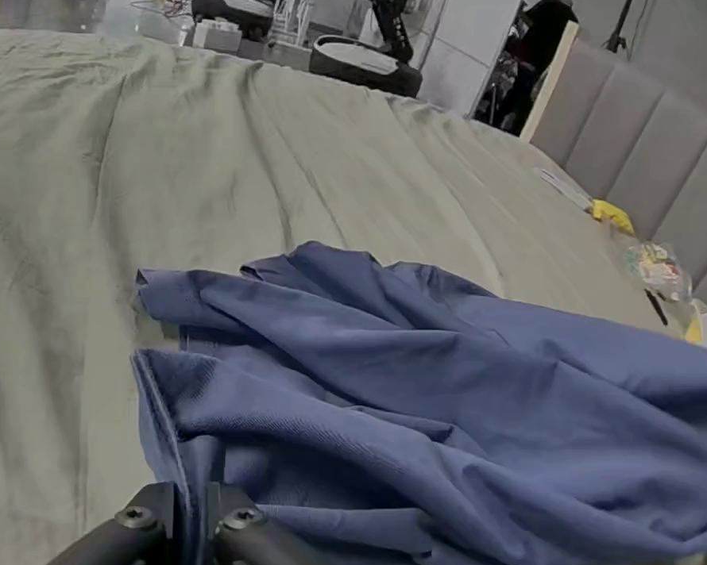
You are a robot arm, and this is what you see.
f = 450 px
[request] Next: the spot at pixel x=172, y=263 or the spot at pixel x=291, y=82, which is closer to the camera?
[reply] The spot at pixel x=172, y=263
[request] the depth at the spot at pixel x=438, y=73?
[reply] 3.205 m
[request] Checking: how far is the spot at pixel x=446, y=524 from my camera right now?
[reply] 0.185 m
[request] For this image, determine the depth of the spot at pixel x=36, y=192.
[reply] 0.279 m
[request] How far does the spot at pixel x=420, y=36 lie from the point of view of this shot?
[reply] 3.455 m
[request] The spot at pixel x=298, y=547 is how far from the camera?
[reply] 0.078 m
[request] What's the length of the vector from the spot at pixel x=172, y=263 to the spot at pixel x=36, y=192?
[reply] 0.131 m
